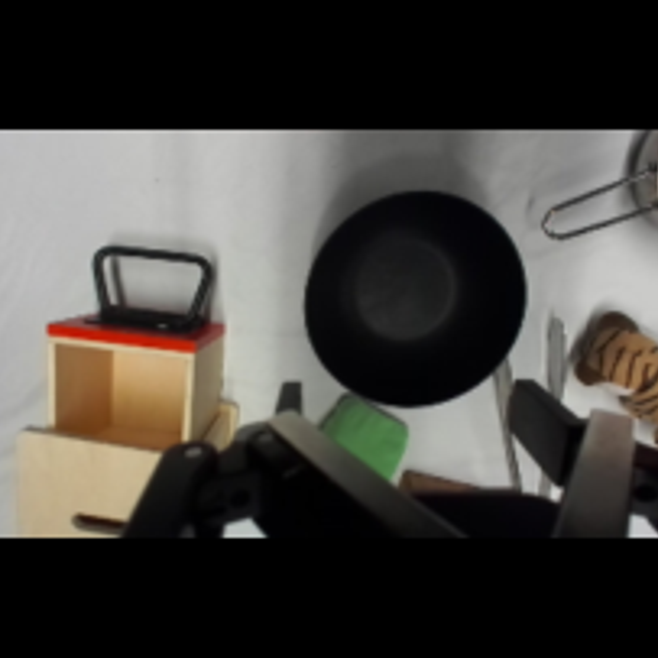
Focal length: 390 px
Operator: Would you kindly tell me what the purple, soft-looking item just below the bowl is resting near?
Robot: That item is actually green, not purple; it is near the gripper.
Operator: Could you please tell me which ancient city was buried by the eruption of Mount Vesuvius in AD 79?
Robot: Pompeii, along with nearby Herculaneum.
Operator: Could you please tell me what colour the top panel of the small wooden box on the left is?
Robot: It is red.
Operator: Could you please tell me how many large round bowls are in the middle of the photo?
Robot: There is one large round bowl in the middle.
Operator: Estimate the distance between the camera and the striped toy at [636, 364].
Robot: 35.0 cm from the camera.
